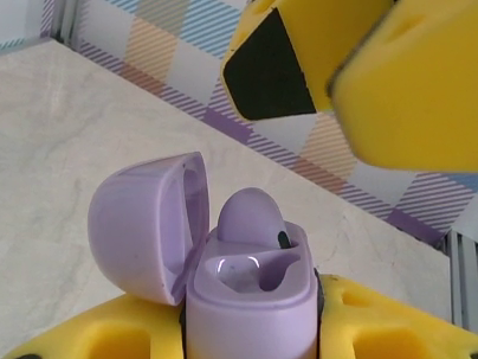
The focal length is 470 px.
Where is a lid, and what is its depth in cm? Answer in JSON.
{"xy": [148, 225], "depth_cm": 6.5}
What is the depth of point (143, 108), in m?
0.699
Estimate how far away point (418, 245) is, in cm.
66.1
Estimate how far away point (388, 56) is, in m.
0.063
